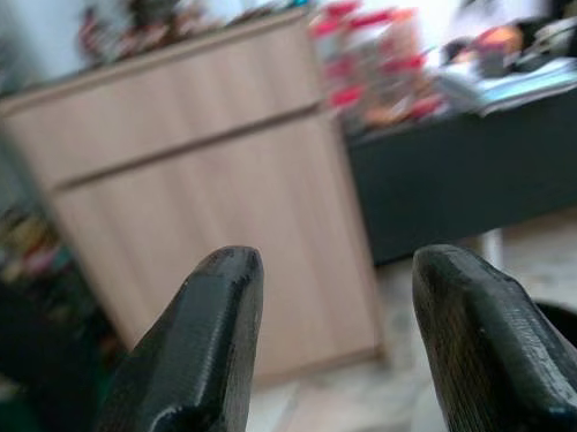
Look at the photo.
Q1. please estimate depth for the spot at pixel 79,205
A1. 36.1 in.

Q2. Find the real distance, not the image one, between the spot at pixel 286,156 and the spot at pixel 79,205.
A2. 16.2 in.

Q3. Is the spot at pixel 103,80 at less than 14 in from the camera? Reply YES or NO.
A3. NO.

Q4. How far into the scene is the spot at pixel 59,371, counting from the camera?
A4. 34.0 in.

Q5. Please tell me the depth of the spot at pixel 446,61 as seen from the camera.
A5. 50.7 in.

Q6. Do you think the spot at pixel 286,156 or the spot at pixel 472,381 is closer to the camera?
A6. The spot at pixel 472,381.

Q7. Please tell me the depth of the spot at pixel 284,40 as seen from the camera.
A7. 32.8 in.

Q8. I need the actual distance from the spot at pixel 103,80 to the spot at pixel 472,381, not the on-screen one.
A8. 35.1 in.

